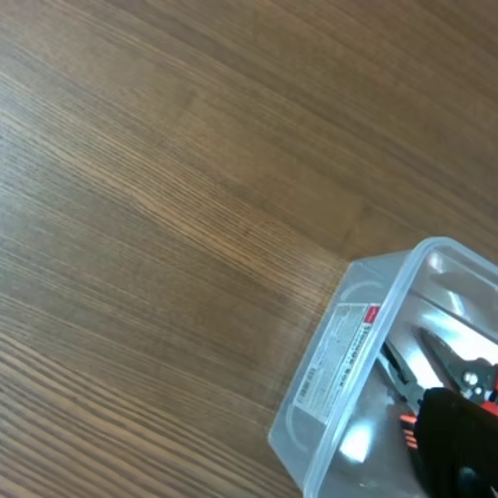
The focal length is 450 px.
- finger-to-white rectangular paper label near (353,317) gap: 22.3 cm.
